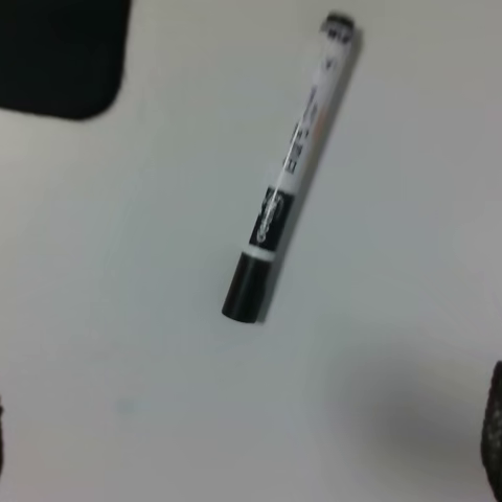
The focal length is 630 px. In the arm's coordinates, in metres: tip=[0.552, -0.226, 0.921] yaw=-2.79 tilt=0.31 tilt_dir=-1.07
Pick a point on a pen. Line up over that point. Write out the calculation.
Pen: at (242, 307)
Where the gripper would land: (242, 291)
Gap right in the picture ≈ 0.000 m
Gap up in the picture ≈ -0.008 m
Picture right, in the arm's axes = (cos(yaw), sin(yaw)) = (cos(-2.79), sin(-2.79)) = (-0.939, -0.344)
Picture up, in the arm's axes = (-sin(yaw), cos(yaw)) = (0.344, -0.939)
Move = gap right × picture right + gap up × picture up = 0.000 × (-0.939, -0.344) + (-0.008) × (0.344, -0.939) = (-0.003, 0.008) m
Target = tip + move = (0.552, -0.226) + (-0.003, 0.008) = (0.549, -0.218) m
Distance to move = √((-0.003)² + 0.008²) = 0.009 m
Lined up before the move (within 0.02 m)? 0.009 < 0.02, so yes
